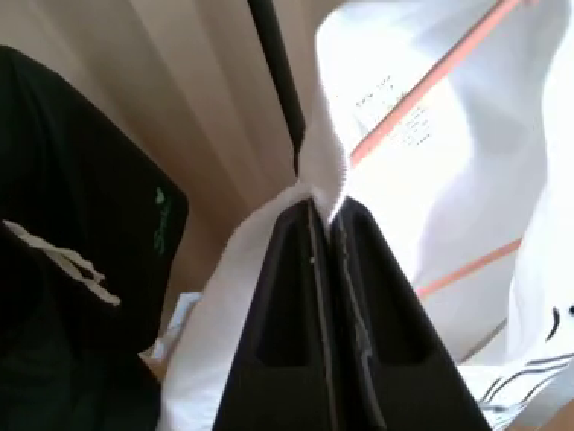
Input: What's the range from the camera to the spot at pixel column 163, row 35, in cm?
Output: Somewhere near 84.0 cm.
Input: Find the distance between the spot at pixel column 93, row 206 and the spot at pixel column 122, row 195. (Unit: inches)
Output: Just about 2.5 in.
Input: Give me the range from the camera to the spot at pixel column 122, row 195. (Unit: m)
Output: About 0.619 m from the camera.
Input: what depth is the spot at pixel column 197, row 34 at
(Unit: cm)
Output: Somewhere near 87.7 cm.
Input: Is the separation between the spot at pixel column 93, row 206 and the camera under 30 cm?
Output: no
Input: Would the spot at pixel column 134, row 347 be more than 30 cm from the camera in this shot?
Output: yes
